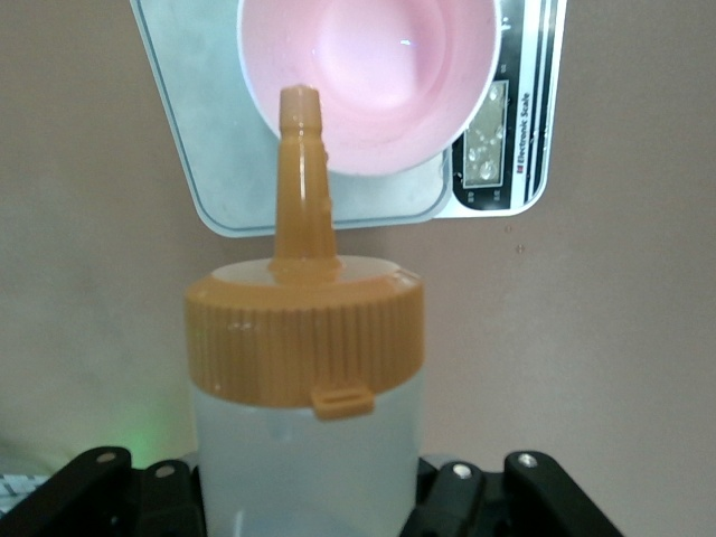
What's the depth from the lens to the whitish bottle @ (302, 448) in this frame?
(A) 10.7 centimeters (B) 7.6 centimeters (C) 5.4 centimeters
B

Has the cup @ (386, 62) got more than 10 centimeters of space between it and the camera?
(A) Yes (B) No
A

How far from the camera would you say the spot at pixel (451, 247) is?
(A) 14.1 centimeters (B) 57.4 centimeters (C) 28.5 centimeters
C

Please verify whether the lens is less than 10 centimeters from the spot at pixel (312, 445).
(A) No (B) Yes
B

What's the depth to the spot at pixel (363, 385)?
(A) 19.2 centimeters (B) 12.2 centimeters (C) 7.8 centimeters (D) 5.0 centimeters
C

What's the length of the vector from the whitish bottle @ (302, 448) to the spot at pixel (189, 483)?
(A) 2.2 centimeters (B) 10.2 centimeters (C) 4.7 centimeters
C

